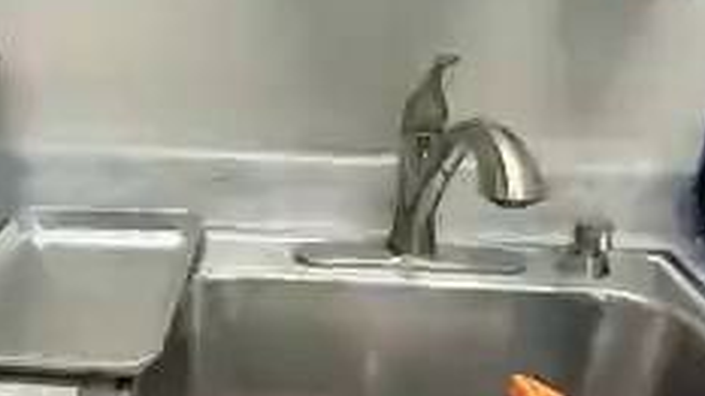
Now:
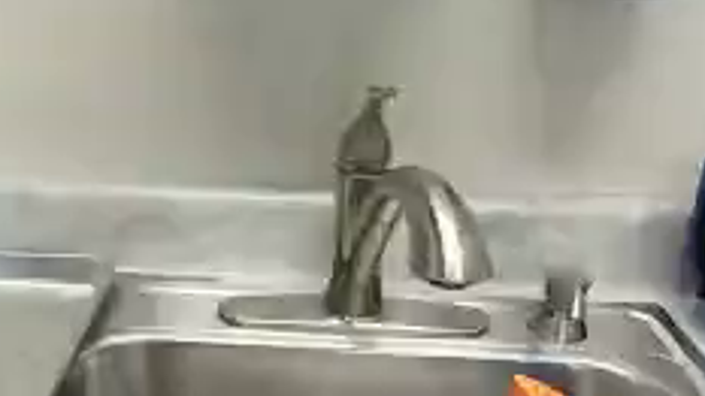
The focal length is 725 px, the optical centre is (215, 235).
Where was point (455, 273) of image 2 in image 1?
[517, 194]
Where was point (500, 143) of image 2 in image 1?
[533, 112]
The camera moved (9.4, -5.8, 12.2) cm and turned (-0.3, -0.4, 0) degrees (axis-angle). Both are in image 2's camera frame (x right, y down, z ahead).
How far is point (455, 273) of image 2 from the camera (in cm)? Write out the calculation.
In image 1: (517, 194)
Lens distortion: small
Without the rotation = (517, 194) rotated by (0.3, 0.4, 0) degrees = (523, 190)
Shift in y = 190 - 273 = -83 px
Pixels from centre = 190 - 235 = -45 px
Depth = (focal length * move down - pixels from centre * move ahead) / shift = (725 * (-5.8) - (-45) * 12.2) / (-83) = (-4205 - (-549)) / (-83) = -3656 / (-83) = 44.0 cm
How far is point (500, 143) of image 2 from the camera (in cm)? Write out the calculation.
In image 1: (533, 112)
Lens distortion: small
Without the rotation = (533, 112) rotated by (0.3, 0.4, 0) degrees = (539, 108)
Shift in x = 539 - 500 = 39 px
Pixels from centre = 539 - 215 = 324 px
Depth = (focal length * move right - pixels from centre * move ahead) / shift = (725 * 9.4 - 324 * 12.2) / 39 = (6815 - 3952.8) / 39 = 2862.2 / 39 = 73.4 cm
